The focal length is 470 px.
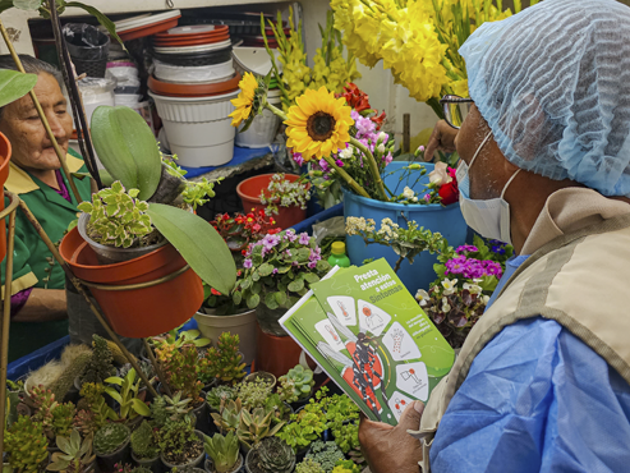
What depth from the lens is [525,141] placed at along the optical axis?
0.70 meters

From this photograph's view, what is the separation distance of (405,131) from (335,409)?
3.64 ft

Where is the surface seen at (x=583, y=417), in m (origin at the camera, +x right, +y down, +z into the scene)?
(0.30, 0.20, 0.51)

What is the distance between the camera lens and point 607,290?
0.55m

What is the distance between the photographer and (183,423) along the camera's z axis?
36.0 inches

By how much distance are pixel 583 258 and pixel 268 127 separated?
1.69 metres

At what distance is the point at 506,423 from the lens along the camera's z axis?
0.53 metres

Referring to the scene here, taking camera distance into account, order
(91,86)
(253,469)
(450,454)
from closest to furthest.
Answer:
(450,454), (253,469), (91,86)

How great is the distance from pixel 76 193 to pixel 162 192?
0.18 metres

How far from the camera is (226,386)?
1081mm

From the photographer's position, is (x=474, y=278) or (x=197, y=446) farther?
(x=474, y=278)

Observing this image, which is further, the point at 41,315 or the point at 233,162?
the point at 233,162

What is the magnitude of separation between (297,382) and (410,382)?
286mm

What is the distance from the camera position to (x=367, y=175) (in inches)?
53.6

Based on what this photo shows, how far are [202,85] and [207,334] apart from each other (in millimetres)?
937

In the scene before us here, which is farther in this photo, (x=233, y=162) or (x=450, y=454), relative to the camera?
(x=233, y=162)

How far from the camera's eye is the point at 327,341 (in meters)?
0.89

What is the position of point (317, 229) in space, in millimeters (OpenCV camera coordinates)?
(10, -24, 1586)

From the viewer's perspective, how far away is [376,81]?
2167 mm

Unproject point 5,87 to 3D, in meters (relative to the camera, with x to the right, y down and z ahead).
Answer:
(-0.36, -0.17, 0.56)

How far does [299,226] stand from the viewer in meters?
1.63

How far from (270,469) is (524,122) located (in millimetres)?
759

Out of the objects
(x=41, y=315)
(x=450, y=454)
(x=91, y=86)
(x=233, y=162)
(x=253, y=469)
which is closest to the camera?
(x=450, y=454)
